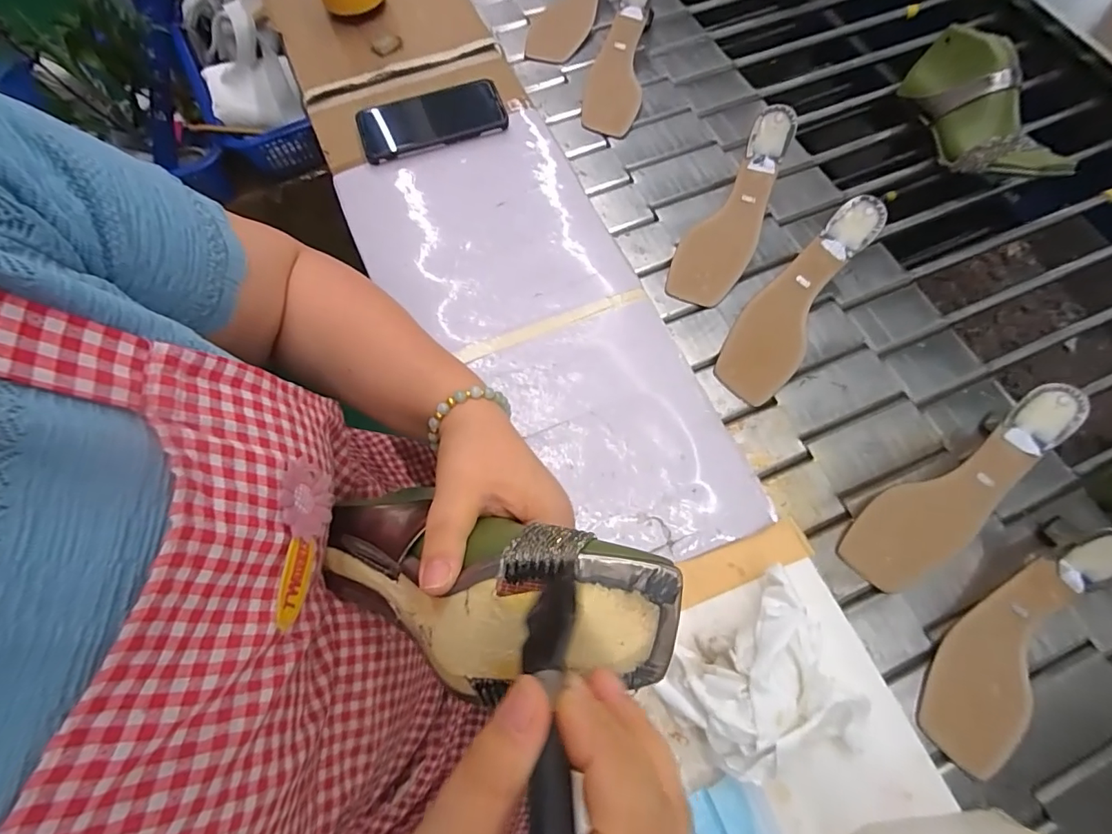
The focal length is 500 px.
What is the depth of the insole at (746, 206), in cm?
55.0
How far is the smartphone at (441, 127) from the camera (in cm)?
57.0
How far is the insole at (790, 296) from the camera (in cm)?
51.1
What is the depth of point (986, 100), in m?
0.56
